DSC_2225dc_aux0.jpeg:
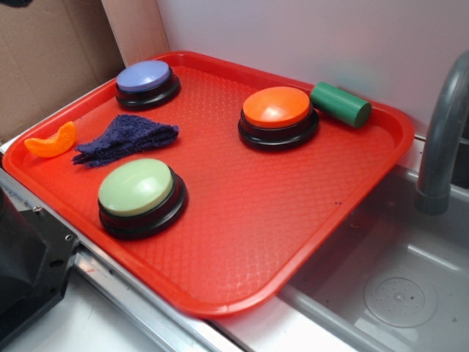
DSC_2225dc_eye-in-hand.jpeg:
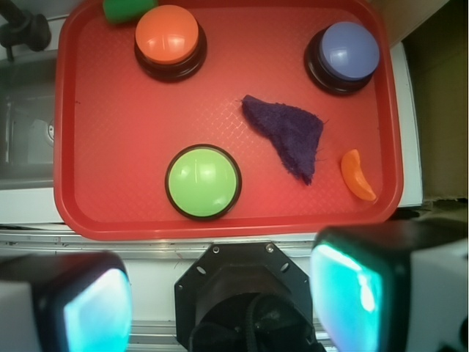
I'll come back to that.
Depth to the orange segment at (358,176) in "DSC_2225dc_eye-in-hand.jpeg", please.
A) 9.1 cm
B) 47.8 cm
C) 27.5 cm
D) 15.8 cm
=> C
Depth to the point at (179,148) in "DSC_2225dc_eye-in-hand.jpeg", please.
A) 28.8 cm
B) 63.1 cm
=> A
